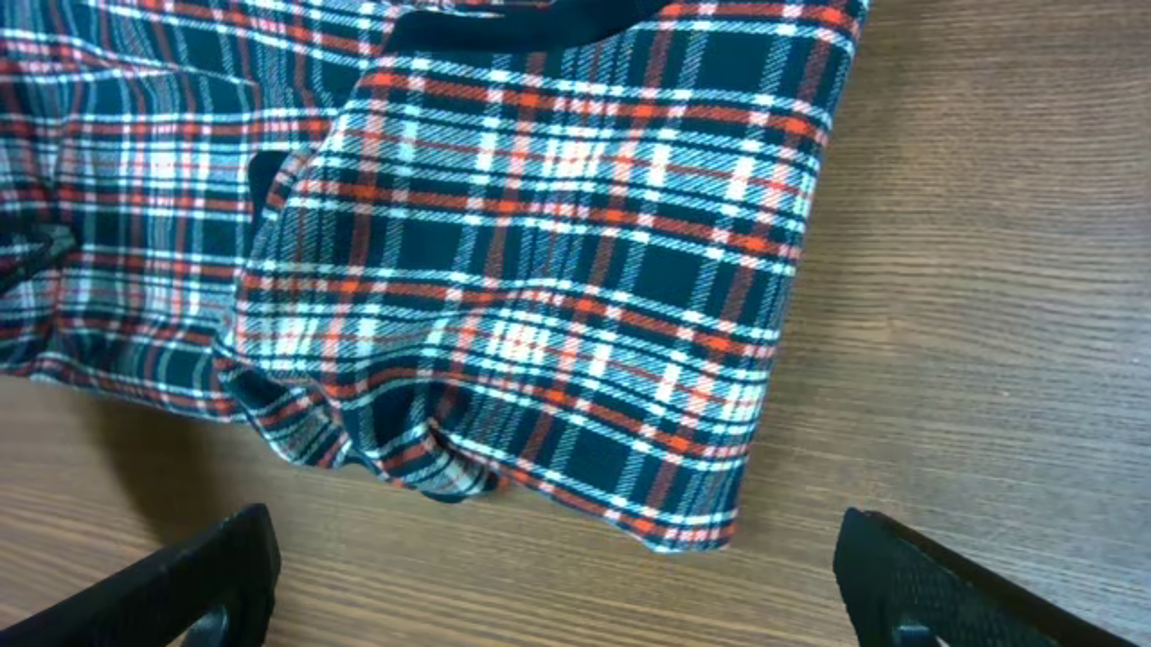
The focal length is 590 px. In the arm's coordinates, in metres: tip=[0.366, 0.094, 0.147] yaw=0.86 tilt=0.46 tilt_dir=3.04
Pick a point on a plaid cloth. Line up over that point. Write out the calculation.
Plaid cloth: at (513, 196)
Going straight down, the gripper lands at: (663, 402)
Gap right in the image ~ -0.059 m
Gap up in the image ~ 0.076 m
Image right, in the arm's axes = (cos(yaw), sin(yaw)) = (cos(0.86), sin(0.86)) = (0.652, 0.758)
Image up, in the arm's axes = (-sin(yaw), cos(yaw)) = (-0.758, 0.652)
Move = gap right * image right + gap up * image up = -0.059 * (0.652, 0.758) + 0.076 * (-0.758, 0.652) = (-0.096, 0.005) m
Goal = tip + move = (0.366, 0.094) + (-0.096, 0.005) = (0.270, 0.099) m
Distance to move = sqrt((-0.096)**2 + 0.005**2) = 0.096 m
Lined up before moving (within 0.02 m)? 0.096 >= 0.02, so no
